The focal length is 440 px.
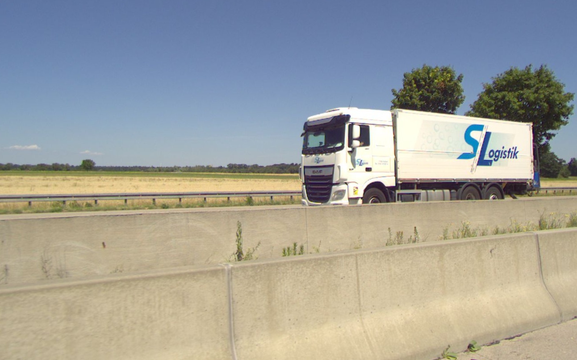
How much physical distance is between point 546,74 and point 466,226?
40.8 meters

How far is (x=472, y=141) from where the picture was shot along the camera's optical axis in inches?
666

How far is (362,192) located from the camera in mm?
14984

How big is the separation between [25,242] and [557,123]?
45681 millimetres

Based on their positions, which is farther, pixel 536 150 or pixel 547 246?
pixel 536 150

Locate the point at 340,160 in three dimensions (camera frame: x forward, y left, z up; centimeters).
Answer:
(1591, -186, 67)

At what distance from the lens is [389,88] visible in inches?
1454

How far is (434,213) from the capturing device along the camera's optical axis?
23.5 feet

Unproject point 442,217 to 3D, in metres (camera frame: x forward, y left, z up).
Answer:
(7.27, -2.50, -0.58)

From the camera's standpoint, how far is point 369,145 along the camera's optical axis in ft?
47.8

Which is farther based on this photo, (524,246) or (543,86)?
(543,86)

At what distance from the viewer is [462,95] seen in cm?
3683

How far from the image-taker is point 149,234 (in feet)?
15.5

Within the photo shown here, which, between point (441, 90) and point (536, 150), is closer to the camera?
point (536, 150)

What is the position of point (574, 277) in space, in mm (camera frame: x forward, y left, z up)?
(4993, -3148, -1027)

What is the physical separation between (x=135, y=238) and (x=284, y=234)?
6.14ft

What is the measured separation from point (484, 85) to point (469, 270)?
44.1 m

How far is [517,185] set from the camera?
1845 cm

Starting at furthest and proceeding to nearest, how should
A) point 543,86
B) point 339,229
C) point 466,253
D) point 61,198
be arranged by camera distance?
point 543,86 → point 61,198 → point 339,229 → point 466,253

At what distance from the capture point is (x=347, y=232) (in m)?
6.20

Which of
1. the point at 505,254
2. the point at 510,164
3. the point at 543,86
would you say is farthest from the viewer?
the point at 543,86

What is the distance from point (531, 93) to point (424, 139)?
99.1ft

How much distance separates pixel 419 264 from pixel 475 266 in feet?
2.45
